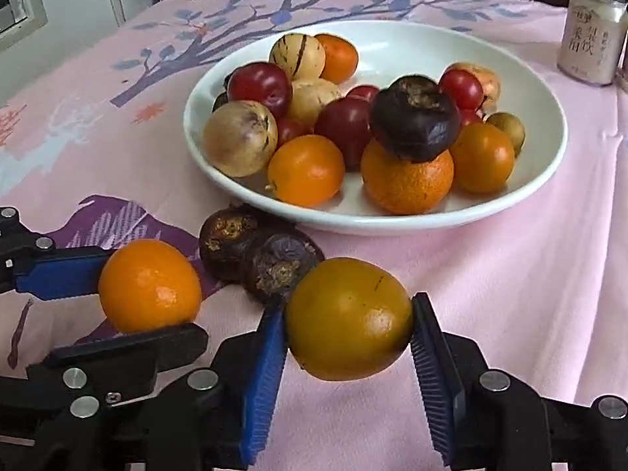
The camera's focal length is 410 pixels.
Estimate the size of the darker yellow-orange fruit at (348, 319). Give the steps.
True size ~ 3.6 cm
Endpoints: (285, 319), (412, 319)
Apparent size = 412 - 285 = 127 px
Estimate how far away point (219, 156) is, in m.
0.19
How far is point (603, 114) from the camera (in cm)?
29.6
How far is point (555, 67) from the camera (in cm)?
36.6
